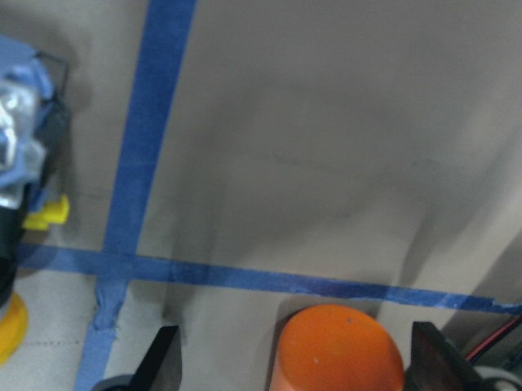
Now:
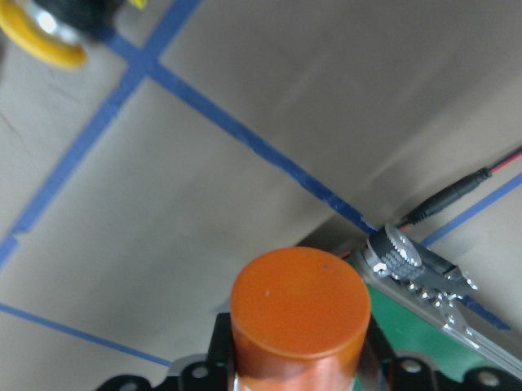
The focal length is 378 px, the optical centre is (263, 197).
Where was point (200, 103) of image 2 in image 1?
[220, 276]
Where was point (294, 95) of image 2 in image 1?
[351, 211]
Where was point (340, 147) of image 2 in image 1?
[440, 240]
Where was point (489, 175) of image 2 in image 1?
out of view
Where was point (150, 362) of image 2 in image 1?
out of view
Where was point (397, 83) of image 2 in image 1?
[502, 129]
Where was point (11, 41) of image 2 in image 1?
out of view
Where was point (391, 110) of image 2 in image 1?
[503, 165]
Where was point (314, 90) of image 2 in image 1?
[378, 191]
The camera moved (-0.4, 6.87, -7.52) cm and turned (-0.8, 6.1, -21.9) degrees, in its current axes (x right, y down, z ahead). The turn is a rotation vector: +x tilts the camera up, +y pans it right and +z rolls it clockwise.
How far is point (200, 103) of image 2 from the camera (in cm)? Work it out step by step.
Match in image 1: (220, 276)
Lens distortion: small
With the camera's turn undone = (220, 276) rotated by (0.8, -6.1, 21.9) degrees = (154, 242)
Shift in y = 242 - 103 = 139 px
Pixels from centre = 242 - 197 = 45 px
Depth = (focal length * move down - pixels from centre * move ahead) / shift = (378 * 6.87 - 45 * (-7.52)) / 139 = (2596.86 - (-338.4)) / 139 = 2935.26 / 139 = 21.1 cm
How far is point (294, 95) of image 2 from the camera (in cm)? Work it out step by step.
Match in image 1: (351, 211)
Lens distortion: small
With the camera's turn undone = (351, 211) rotated by (0.8, -6.1, 21.9) degrees = (300, 229)
Shift in y = 229 - 95 = 134 px
Pixels from centre = 229 - 197 = 32 px
Depth = (focal length * move down - pixels from centre * move ahead) / shift = (378 * 6.87 - 32 * (-7.52)) / 134 = (2596.86 - (-240.64)) / 134 = 2837.5 / 134 = 21.2 cm
